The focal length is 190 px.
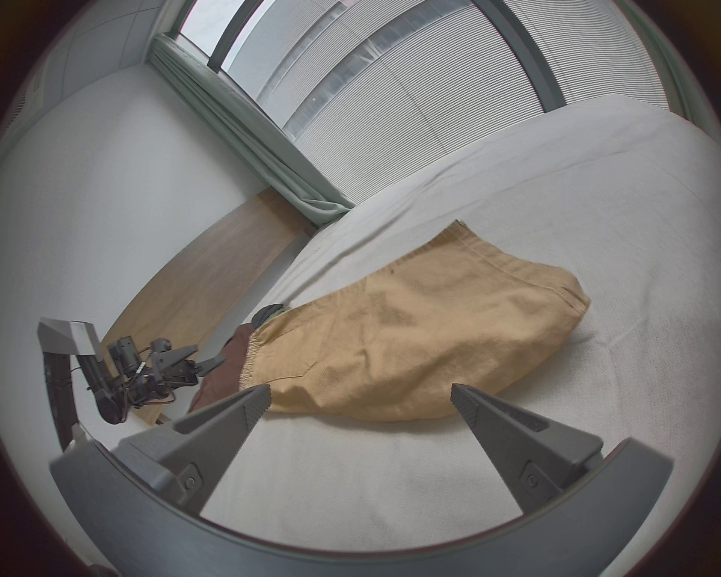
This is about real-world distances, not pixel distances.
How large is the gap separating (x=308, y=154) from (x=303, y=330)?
1.173m

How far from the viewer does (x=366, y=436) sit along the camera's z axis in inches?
6.22

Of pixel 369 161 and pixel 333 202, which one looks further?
pixel 333 202

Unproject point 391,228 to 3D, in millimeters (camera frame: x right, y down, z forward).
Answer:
(82, -156, 481)

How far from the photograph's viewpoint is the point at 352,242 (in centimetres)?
57.1

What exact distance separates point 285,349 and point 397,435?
0.237 m

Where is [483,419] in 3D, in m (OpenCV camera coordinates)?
(0.050, 0.052, 0.061)

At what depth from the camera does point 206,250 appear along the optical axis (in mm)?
828

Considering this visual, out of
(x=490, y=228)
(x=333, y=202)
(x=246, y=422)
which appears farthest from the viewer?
(x=333, y=202)

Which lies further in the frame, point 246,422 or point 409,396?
point 409,396

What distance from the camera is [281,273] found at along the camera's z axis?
1111 mm

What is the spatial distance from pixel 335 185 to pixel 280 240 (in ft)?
1.626

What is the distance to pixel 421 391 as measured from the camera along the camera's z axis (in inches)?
5.17

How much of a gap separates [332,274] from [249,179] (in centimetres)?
112.7

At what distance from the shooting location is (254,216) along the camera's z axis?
1062 millimetres

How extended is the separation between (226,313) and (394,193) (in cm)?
95.8

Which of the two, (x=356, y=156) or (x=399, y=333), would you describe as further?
(x=356, y=156)

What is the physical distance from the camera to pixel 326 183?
109.2cm

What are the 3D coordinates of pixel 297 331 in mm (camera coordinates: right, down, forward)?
(-117, 77, 351)

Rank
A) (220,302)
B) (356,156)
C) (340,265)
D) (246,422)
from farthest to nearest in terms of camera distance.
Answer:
(356,156), (220,302), (340,265), (246,422)

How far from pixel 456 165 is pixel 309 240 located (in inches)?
40.67

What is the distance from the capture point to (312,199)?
114.8cm

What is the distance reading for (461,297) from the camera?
186mm
